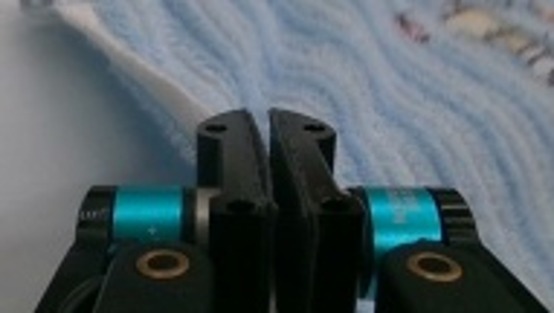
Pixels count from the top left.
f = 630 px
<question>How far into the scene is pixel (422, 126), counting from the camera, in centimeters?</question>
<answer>16.7</answer>
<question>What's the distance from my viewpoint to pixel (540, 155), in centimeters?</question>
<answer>17.5</answer>
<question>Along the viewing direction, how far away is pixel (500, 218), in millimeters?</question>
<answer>154</answer>
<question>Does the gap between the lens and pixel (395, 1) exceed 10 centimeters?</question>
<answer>Yes</answer>
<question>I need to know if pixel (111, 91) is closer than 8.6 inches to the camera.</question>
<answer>Yes</answer>
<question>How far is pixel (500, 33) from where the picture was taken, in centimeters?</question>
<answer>20.5</answer>
